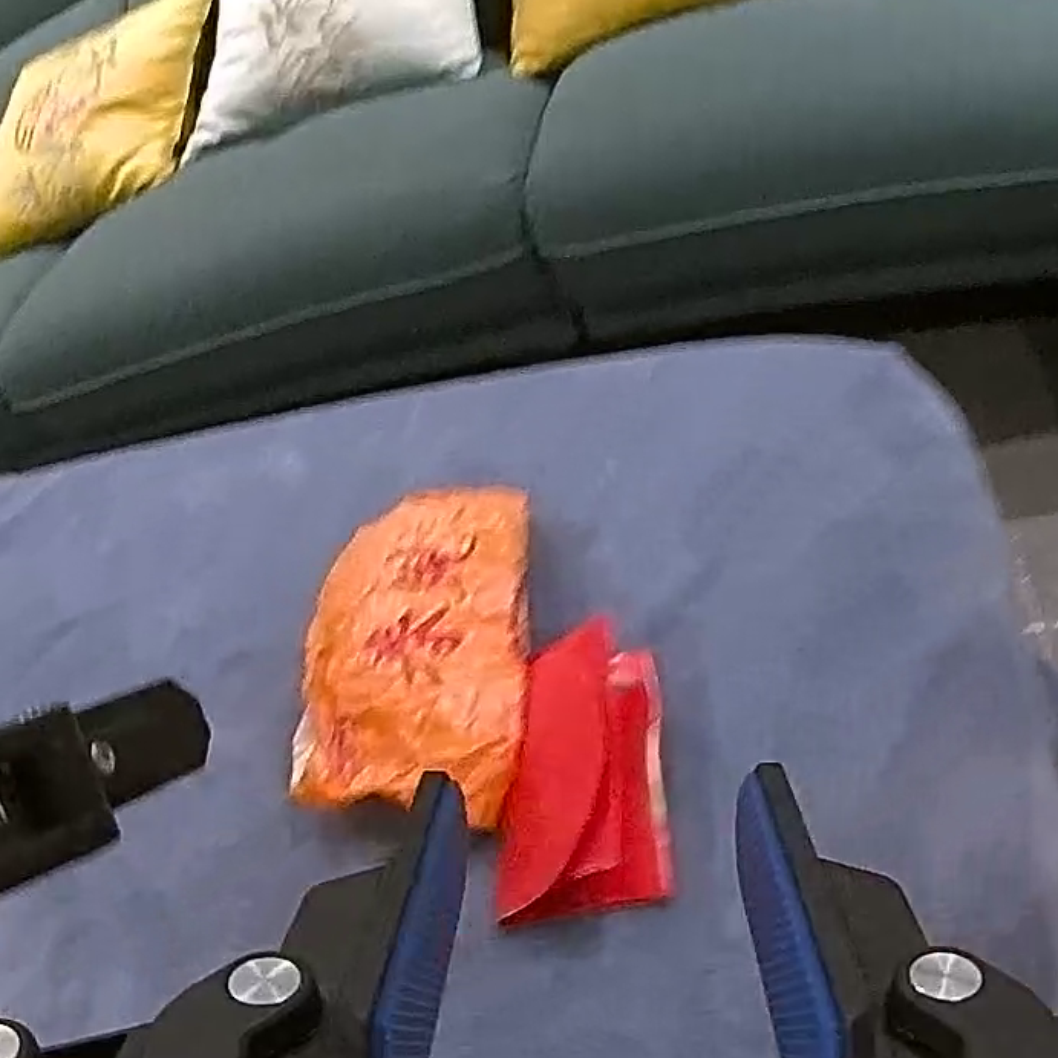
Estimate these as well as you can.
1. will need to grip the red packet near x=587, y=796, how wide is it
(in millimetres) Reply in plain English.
The width of the red packet near x=587, y=796 is 44 mm.
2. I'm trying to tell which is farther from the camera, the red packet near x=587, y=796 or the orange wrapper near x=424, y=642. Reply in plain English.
As for the red packet near x=587, y=796 and the orange wrapper near x=424, y=642, the farther away is the orange wrapper.
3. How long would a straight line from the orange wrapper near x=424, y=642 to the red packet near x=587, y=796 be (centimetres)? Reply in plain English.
The red packet near x=587, y=796 lies at a distance from the orange wrapper near x=424, y=642 of about 8.7 cm.
